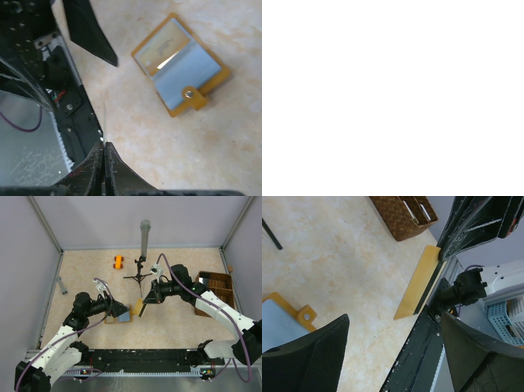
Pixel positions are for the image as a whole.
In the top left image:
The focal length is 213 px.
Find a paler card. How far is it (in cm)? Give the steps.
Pixel: (159, 44)
Endpoints: (142, 66), (180, 30)
Size in pixels = √((180 - 142)² + (66 - 30)²) = 52 px
Actual size ≈ 8.7 cm
Depth = focal length · actual size / size in pixels = 213 · 8.7 / 52 = 35.6 cm
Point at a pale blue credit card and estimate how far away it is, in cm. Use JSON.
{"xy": [189, 72], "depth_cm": 32.6}
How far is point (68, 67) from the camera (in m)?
0.528
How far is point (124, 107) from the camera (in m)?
0.417
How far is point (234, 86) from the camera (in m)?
0.298
